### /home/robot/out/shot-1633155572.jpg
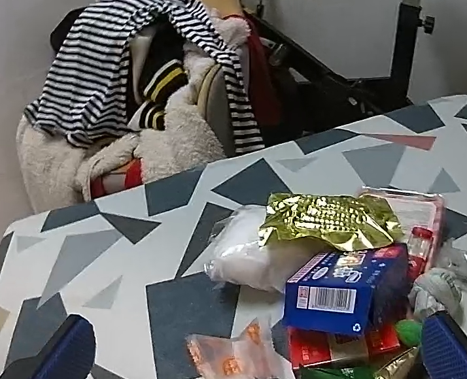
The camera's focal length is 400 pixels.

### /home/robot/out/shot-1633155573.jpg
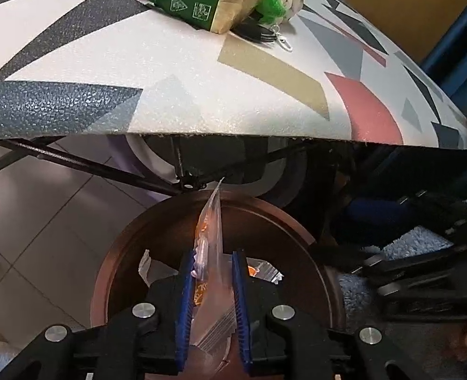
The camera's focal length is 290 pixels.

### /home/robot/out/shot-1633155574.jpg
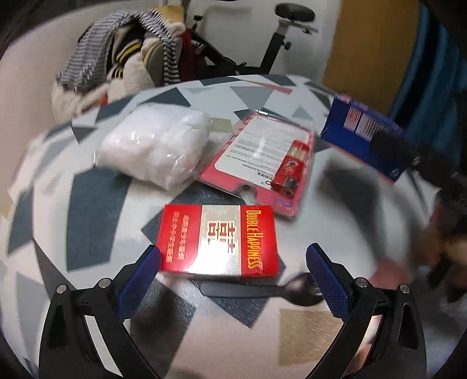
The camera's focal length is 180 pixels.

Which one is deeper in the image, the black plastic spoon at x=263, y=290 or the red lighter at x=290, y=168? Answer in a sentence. The red lighter is further.
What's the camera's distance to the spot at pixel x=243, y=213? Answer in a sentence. I'd estimate 13.6cm.
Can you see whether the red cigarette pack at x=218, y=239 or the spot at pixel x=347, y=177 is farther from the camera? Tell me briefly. Farther: the spot at pixel x=347, y=177
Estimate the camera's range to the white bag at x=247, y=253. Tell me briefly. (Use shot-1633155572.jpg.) Somewhere near 37.9cm.
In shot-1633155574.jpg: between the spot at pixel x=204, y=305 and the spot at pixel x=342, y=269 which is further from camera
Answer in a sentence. The spot at pixel x=204, y=305 lies farther out.
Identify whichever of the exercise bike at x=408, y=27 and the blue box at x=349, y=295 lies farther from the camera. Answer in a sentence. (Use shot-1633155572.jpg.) My answer is the exercise bike.
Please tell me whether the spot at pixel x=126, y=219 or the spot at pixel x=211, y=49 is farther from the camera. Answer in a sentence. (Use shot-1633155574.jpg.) It would be the spot at pixel x=211, y=49.
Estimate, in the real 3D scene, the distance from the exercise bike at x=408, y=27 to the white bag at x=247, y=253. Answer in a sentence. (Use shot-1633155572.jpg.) It's about 92.8cm.
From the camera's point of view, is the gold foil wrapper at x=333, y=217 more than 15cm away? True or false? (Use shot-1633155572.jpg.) True
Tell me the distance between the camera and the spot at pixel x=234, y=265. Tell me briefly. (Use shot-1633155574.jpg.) Roughly 11.2cm.
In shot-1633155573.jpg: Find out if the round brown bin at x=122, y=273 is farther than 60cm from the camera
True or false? False
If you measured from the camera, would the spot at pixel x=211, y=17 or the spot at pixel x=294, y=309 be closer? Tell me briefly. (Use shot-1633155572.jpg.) The spot at pixel x=294, y=309, I think.
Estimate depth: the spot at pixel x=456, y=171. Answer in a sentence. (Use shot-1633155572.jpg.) It's 50.2cm away.
